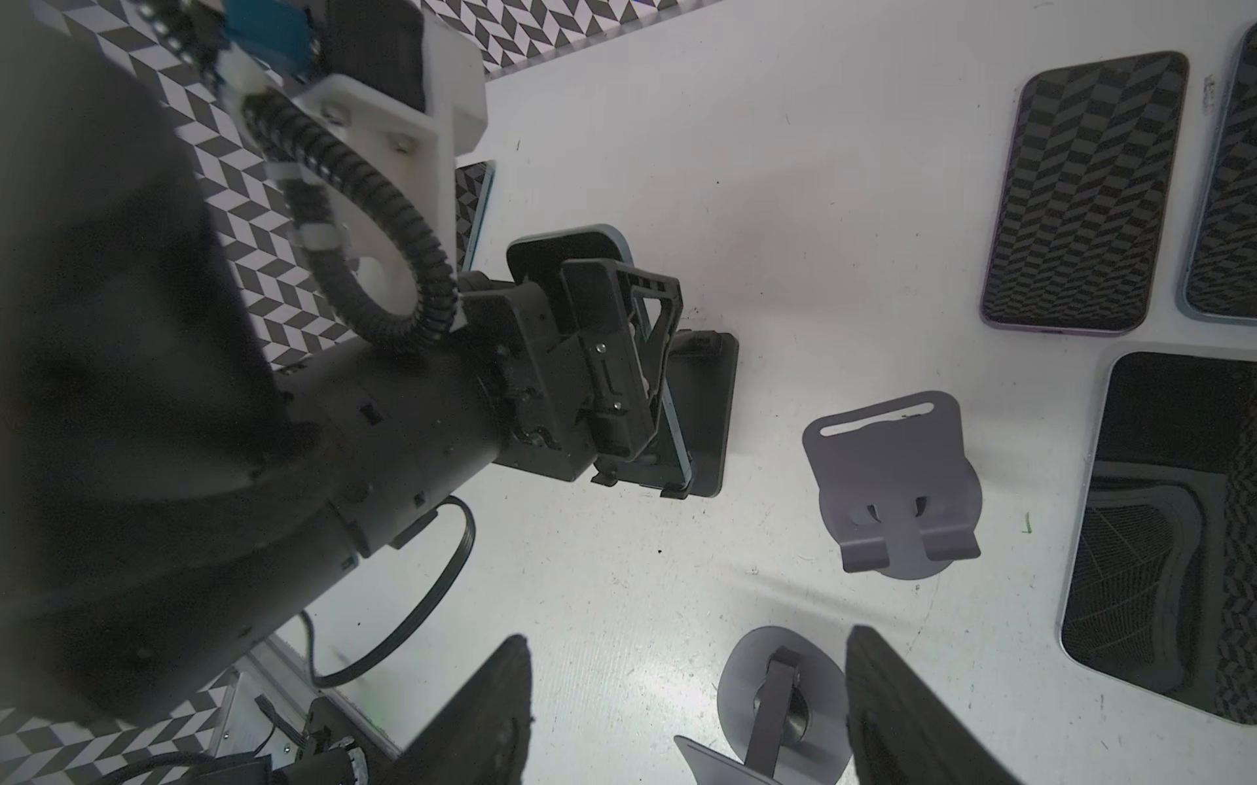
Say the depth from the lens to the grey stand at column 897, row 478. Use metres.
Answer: 0.184
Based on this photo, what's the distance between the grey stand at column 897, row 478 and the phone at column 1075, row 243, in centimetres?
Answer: 17.8
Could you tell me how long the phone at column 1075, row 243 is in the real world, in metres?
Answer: 0.151
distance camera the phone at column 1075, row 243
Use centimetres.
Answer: 23.9
